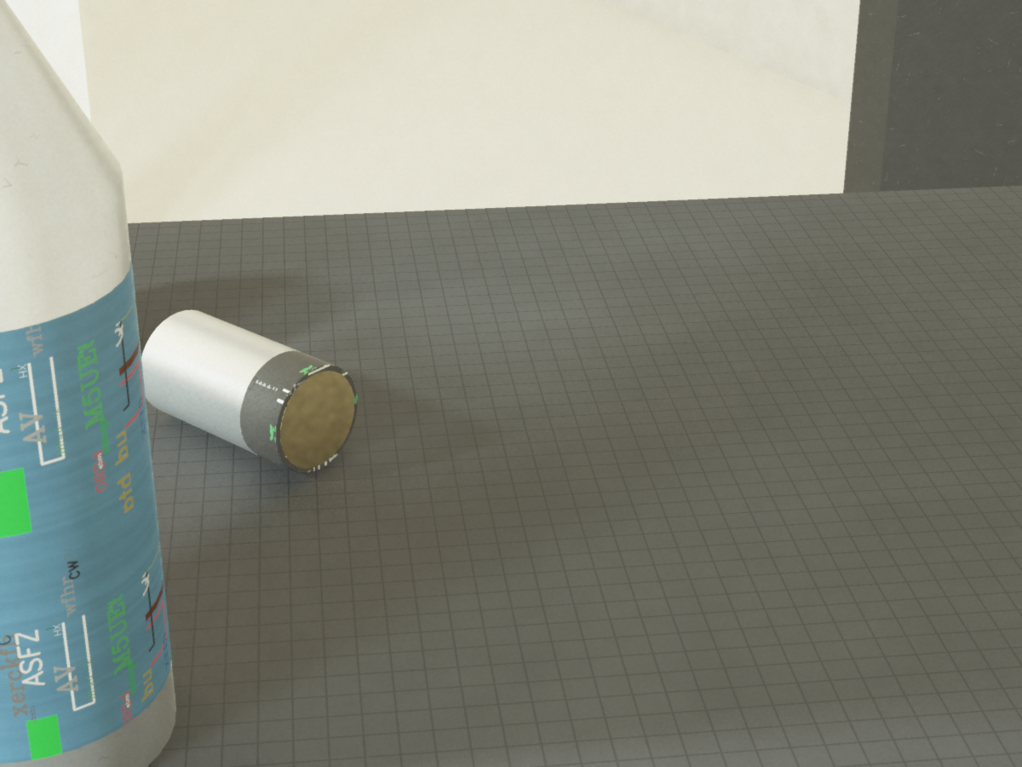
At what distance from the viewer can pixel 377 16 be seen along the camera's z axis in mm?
3968

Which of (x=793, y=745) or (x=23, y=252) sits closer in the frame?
(x=23, y=252)

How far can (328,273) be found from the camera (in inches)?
26.05

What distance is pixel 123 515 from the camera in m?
0.377

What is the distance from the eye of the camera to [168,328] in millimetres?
543

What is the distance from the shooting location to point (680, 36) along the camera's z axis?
382.5 centimetres

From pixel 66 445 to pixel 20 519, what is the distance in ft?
0.057

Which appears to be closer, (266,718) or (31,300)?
(31,300)

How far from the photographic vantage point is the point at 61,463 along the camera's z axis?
0.359 m

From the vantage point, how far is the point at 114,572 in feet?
1.242

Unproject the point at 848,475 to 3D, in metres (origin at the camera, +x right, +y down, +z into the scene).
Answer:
(0.099, 0.027, 0.525)

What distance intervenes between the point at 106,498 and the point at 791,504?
0.215 metres

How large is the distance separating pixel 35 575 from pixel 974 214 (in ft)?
1.521

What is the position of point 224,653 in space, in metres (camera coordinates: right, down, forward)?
(-0.071, 0.067, 0.445)

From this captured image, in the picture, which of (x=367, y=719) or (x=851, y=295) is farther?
(x=851, y=295)

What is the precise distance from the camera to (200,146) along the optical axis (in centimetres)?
317.6

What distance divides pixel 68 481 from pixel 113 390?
20 mm
